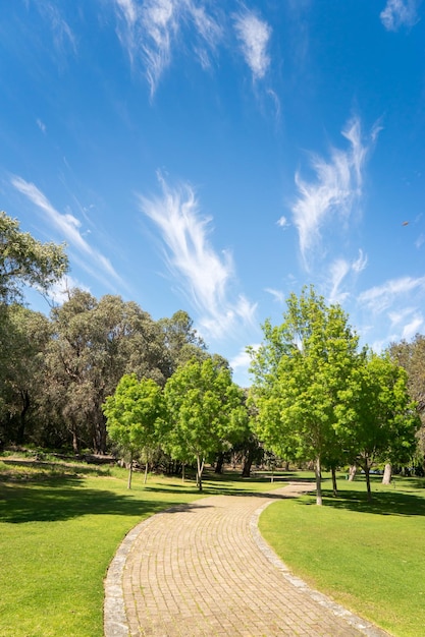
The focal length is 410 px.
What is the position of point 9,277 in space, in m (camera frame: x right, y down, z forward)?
(-10.48, -2.13, 21.31)

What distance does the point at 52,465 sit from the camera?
33500 millimetres

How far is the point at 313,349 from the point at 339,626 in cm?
1925

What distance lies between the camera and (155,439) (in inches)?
1124

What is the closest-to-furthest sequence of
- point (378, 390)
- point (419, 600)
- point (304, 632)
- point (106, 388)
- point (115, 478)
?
point (304, 632) < point (419, 600) < point (378, 390) < point (115, 478) < point (106, 388)

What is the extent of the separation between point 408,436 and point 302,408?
9059 millimetres

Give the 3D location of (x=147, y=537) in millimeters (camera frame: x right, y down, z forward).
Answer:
(-2007, 6758, 12688)

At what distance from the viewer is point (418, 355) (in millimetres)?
42906

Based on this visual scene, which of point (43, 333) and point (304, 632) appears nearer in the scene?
point (304, 632)

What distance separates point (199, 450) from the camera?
29.8 meters

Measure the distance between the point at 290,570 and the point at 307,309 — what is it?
2227cm

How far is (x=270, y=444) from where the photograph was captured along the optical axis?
25922 millimetres

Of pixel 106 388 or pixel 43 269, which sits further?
pixel 106 388

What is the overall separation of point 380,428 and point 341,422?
5093 millimetres

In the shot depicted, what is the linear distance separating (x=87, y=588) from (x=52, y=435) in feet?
194

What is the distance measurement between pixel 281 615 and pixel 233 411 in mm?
23540

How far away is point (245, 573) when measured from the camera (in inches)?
375

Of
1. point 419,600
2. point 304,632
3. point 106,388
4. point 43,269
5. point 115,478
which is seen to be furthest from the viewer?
point 106,388

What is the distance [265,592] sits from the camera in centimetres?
824

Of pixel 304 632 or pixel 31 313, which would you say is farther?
pixel 31 313

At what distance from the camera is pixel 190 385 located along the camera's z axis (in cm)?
3186

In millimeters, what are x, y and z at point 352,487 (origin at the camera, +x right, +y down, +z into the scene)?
(14297, 17375, 42219)

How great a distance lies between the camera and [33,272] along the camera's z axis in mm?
21531
